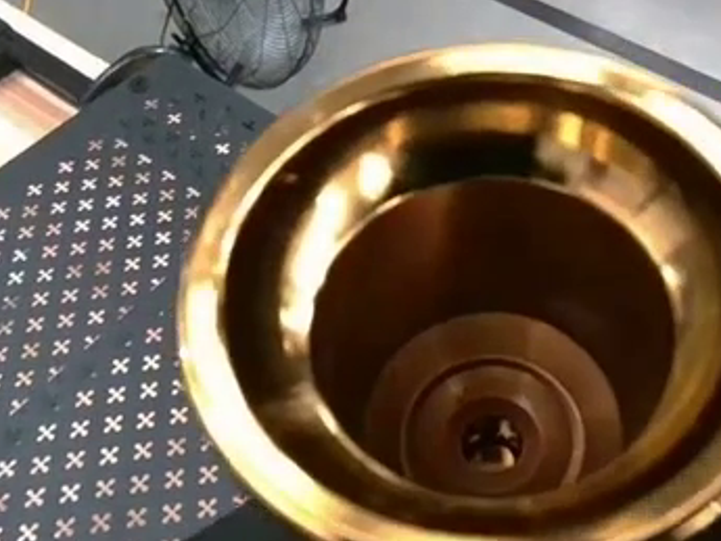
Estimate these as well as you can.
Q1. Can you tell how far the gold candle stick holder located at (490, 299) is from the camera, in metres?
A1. About 0.091 metres

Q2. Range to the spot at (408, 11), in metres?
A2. About 2.004 metres

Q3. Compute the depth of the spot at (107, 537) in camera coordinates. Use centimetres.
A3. About 22.5 centimetres

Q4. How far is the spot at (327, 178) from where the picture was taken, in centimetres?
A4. About 7.9 centimetres

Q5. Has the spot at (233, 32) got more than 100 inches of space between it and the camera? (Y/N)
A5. N

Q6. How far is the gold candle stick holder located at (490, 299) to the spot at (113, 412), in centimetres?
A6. About 19.4 centimetres

